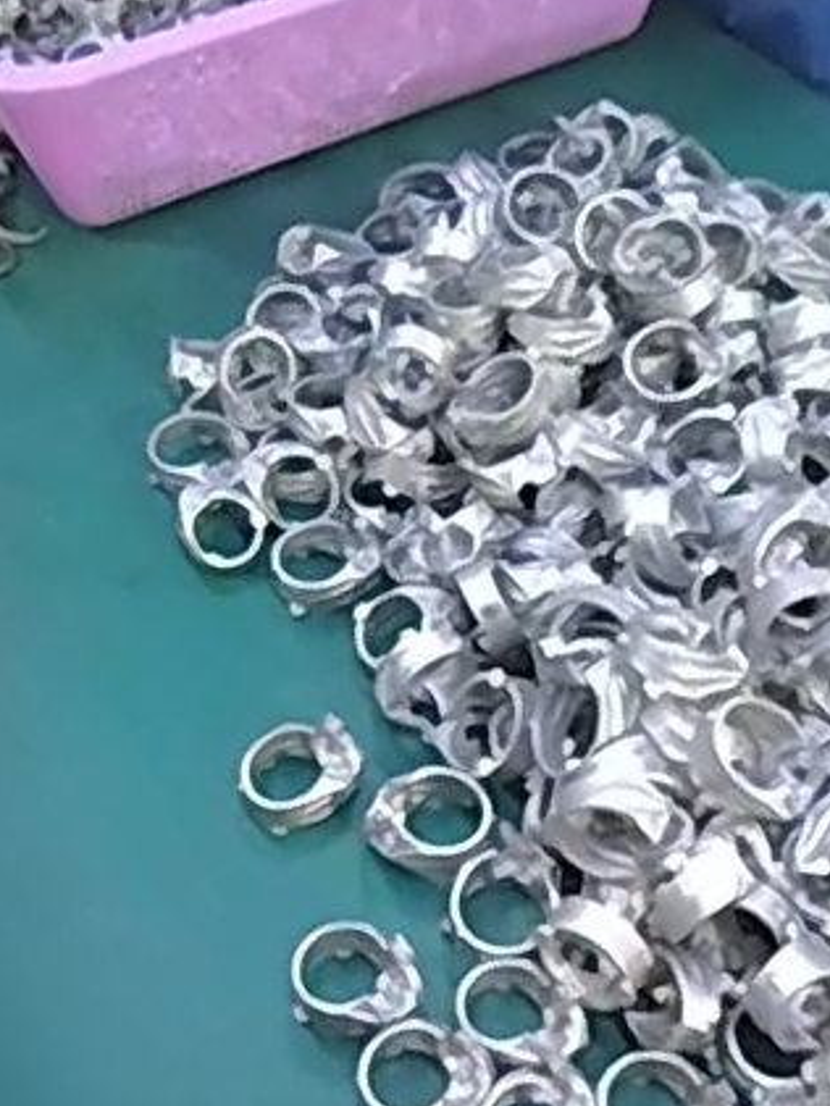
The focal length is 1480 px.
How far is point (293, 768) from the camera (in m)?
0.35
